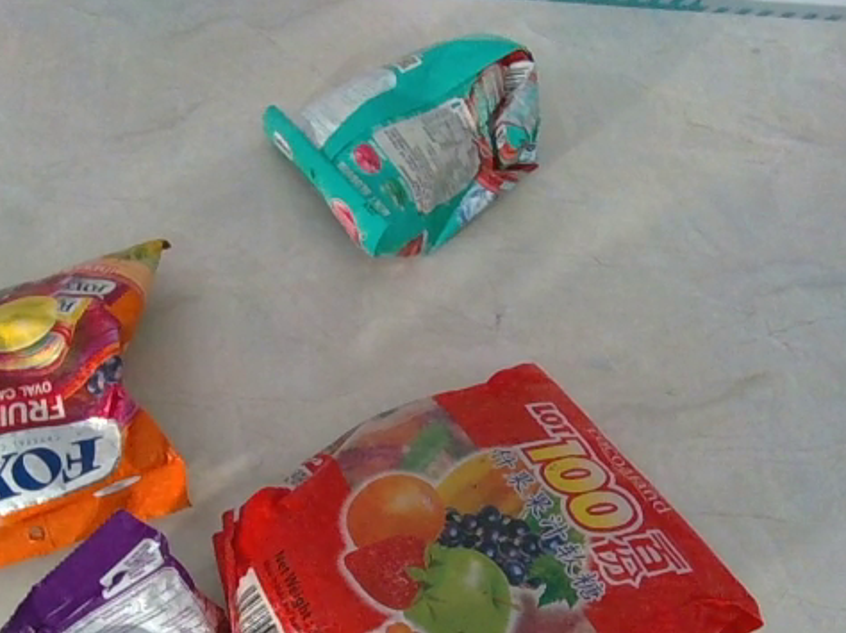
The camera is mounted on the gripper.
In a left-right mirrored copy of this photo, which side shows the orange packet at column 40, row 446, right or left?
right
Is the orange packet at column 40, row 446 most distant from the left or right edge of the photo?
right
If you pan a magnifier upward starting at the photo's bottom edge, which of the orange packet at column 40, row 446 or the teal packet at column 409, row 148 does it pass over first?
the orange packet
